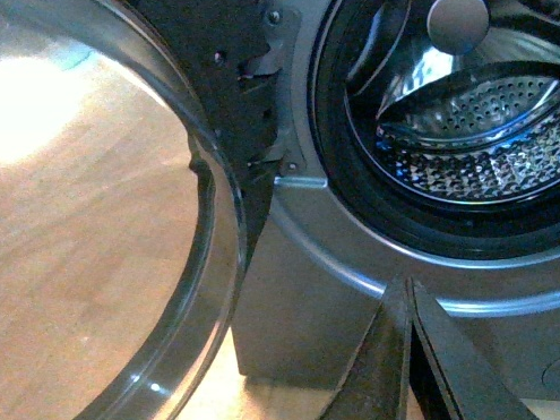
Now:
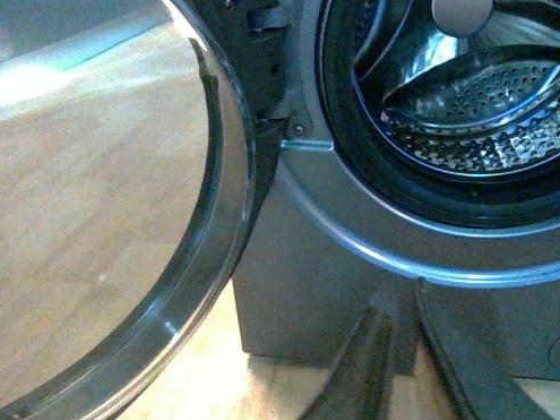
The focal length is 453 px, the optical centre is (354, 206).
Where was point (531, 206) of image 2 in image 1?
[526, 238]
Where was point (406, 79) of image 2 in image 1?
[402, 95]
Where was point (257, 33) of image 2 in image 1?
[248, 80]
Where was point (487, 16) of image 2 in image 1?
[482, 33]
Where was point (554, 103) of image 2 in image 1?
[550, 119]
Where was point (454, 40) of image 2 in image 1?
[449, 57]
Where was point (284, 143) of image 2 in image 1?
[277, 180]
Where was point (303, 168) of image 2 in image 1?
[297, 203]
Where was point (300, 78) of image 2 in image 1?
[292, 118]
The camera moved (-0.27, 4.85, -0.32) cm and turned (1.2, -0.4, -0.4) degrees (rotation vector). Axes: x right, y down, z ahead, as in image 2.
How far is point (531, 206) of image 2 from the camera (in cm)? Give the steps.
Same point in image 1: (526, 238)
Lens distortion: small
Without the rotation = (526, 238) rotated by (-1.2, 0.4, 0.4) degrees = (530, 249)
Shift in y = 249 - 206 = 43 px
Pixels from centre = 249 - 206 = 43 px
Depth = (focal length * move down - pixels from centre * move ahead) / shift = (453 * 4.85 - 43 * (-0.32)) / 43 = (2197.05 - (-13.76)) / 43 = 2210.81 / 43 = 51.4 cm
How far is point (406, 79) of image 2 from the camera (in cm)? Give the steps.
Same point in image 1: (402, 95)
Lens distortion: small
Without the rotation = (402, 95) rotated by (-1.2, 0.4, 0.4) degrees = (406, 105)
Shift in y = 105 - 79 = 26 px
Pixels from centre = 105 - 206 = -101 px
Depth = (focal length * move down - pixels from centre * move ahead) / shift = (453 * 4.85 - (-101) * (-0.32)) / 26 = (2197.05 - 32.32) / 26 = 2164.73 / 26 = 83.3 cm
